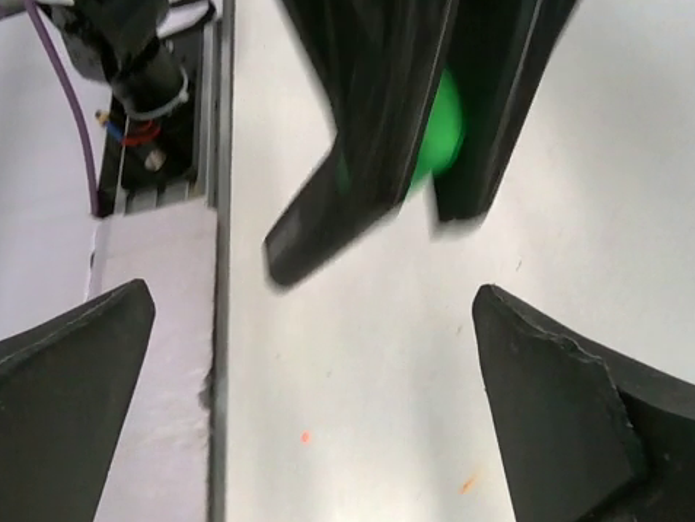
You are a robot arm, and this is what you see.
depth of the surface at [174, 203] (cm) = 47
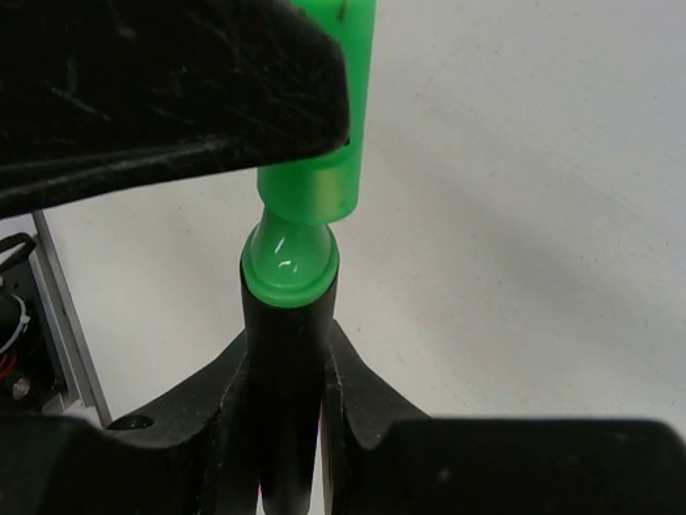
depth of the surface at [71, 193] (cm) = 6
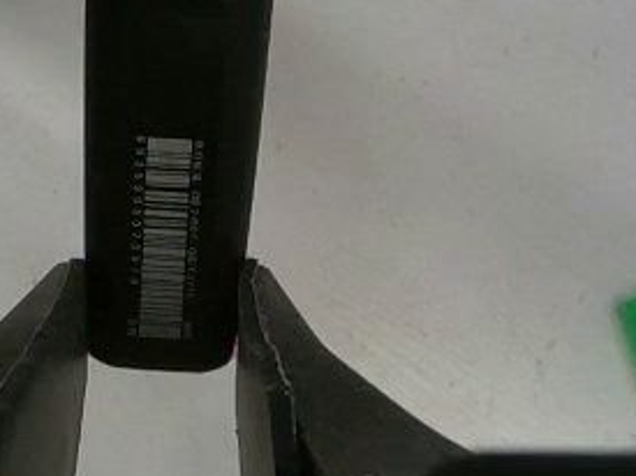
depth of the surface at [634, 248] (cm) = 32
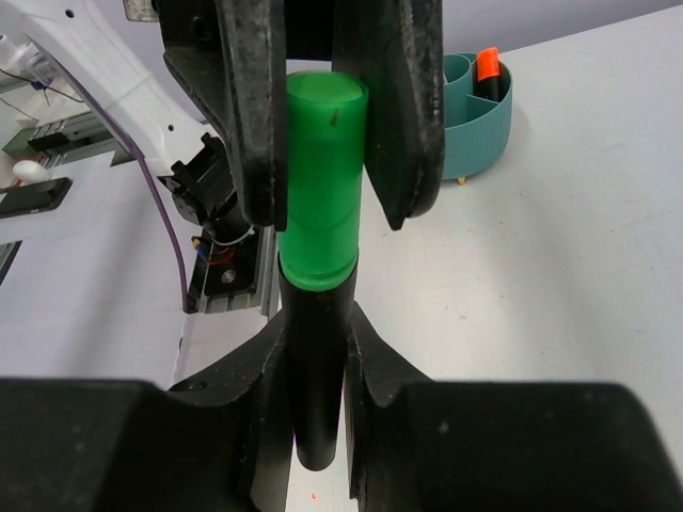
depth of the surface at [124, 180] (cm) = 75
